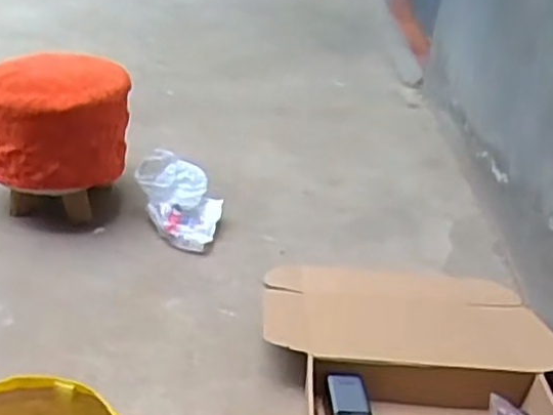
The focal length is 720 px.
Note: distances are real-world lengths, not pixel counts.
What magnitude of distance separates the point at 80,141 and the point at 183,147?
0.387 meters

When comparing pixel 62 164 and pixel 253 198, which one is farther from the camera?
pixel 253 198

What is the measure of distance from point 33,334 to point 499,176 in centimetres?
87.5

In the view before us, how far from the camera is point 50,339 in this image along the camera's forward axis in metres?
1.108

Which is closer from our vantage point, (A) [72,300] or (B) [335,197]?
(A) [72,300]

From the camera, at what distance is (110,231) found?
1422 mm

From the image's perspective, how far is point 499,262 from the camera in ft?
4.458

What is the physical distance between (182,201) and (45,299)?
35.2cm

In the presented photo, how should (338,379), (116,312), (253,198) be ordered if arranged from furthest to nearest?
(253,198), (116,312), (338,379)

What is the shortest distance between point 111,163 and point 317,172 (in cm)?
49.8

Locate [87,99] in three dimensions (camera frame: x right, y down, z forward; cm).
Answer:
(-34.6, -19.8, 128.6)

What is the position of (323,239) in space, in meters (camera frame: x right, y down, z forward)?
(0.090, 0.063, 1.431)

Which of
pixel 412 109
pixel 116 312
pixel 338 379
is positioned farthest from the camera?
pixel 412 109

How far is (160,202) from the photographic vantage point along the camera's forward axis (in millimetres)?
1390

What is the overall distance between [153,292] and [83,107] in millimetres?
361

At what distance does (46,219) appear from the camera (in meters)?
1.452

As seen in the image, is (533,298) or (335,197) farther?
(335,197)

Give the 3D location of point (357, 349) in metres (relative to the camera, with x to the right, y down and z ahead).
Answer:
(0.139, 0.246, 1.255)

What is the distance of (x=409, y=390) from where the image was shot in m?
1.055

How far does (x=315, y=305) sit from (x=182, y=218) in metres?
0.319

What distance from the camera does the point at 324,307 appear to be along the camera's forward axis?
4.098 feet

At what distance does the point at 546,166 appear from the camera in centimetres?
116.9

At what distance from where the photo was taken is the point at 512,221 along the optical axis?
1.322 m
